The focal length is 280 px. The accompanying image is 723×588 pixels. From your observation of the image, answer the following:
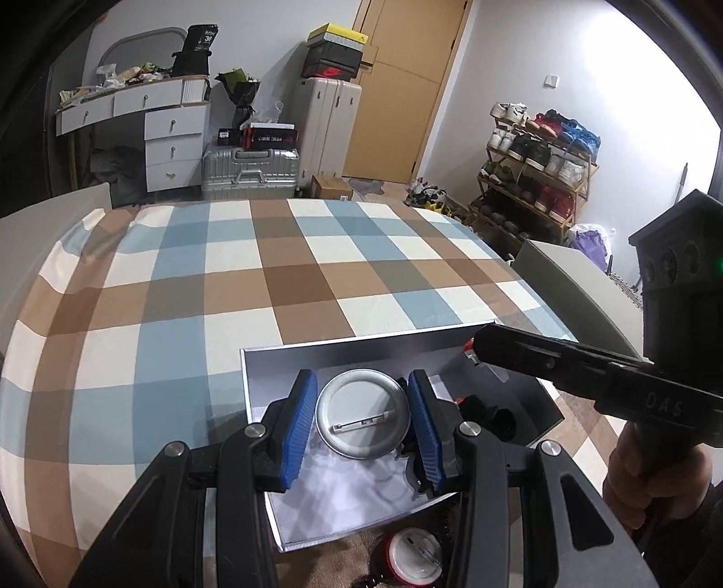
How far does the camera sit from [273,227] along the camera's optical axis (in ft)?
1.164

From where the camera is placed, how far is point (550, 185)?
1124 mm

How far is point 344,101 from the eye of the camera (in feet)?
3.944

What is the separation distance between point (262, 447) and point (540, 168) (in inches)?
63.31

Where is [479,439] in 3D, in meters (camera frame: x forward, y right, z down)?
(0.072, 0.035, 0.039)

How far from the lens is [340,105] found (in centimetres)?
121.4

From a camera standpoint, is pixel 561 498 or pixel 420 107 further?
pixel 420 107

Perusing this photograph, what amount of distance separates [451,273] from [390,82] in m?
2.083

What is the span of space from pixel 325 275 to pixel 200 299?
0.135 metres

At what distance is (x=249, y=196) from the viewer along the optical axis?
1181 mm

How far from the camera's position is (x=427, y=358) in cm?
20.0

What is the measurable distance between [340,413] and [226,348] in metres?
0.128

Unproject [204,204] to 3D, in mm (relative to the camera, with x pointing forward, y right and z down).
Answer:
(368, -249, -166)

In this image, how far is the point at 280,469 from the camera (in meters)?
0.066

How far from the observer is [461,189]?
1.974 metres

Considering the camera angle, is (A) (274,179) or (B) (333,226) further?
(A) (274,179)

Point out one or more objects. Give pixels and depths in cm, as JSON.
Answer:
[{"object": "checked tablecloth", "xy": [271, 280], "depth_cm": 27.5}, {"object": "shallow grey box", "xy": [280, 358], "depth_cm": 14.2}, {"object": "round silver pin badge", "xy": [362, 414], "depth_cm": 11.8}]
